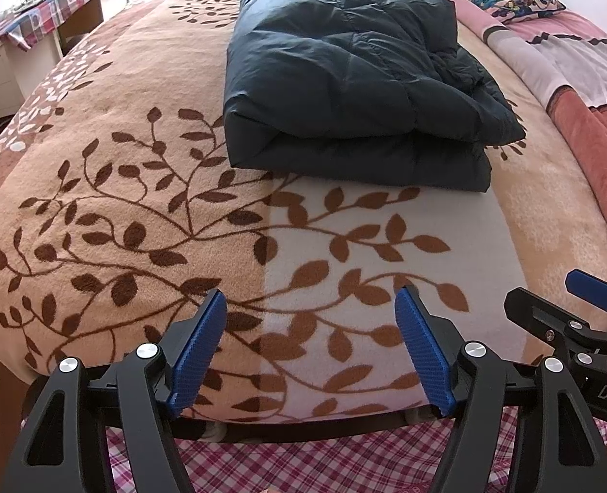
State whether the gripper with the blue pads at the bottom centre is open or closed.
Open
Estimate the true distance between the surface at 331,226 and the dark blue padded jacket at pixel 354,75.
113 millimetres
What's the distance between the bed at pixel 131,210 and the surface at 270,138?
132 millimetres
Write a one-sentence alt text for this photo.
Black robot grippers with blue pads reach toward a bed with a brown leaf-patterned cover and a dark padded item on top.
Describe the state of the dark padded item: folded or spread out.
Folded
